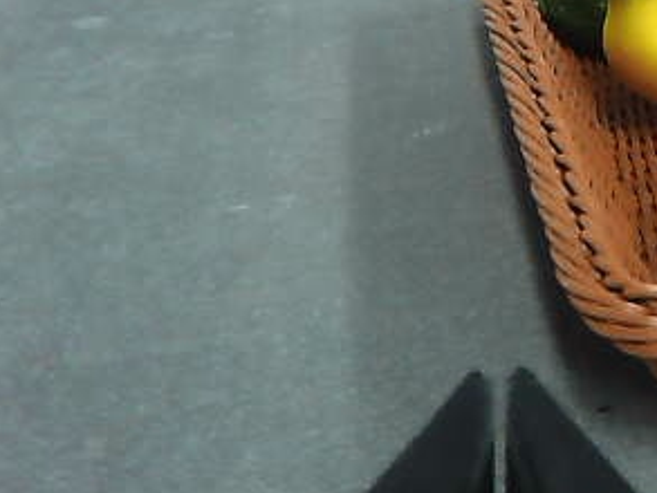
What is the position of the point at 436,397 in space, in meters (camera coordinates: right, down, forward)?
(0.030, 0.042, 0.288)

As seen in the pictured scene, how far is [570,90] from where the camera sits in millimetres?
361

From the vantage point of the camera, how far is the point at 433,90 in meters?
0.429

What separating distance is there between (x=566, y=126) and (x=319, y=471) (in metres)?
0.112

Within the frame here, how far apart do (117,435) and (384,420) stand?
0.241ft

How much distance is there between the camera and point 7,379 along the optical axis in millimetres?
326

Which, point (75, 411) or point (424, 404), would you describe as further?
point (75, 411)

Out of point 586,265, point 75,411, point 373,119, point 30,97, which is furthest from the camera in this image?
point 30,97

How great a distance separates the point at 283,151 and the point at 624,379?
0.178 meters

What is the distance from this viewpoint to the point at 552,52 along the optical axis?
363 mm

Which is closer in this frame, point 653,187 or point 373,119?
point 653,187

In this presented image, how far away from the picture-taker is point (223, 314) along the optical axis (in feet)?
1.095

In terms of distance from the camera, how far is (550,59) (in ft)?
1.112

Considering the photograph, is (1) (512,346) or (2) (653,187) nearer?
(1) (512,346)

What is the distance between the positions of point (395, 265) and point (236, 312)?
0.171 ft

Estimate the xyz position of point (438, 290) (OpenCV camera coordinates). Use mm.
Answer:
(35, 14, 325)

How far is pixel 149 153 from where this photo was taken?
422 millimetres

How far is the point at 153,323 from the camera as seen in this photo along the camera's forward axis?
33.5 cm

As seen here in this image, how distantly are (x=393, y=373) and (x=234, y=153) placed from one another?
14.6 centimetres

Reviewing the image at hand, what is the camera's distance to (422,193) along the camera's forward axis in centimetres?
36.9

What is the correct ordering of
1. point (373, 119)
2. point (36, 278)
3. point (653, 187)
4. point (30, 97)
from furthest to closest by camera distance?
point (30, 97)
point (373, 119)
point (36, 278)
point (653, 187)

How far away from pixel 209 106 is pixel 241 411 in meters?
0.184

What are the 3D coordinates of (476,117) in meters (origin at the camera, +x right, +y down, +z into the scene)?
(0.059, -0.052, 0.405)
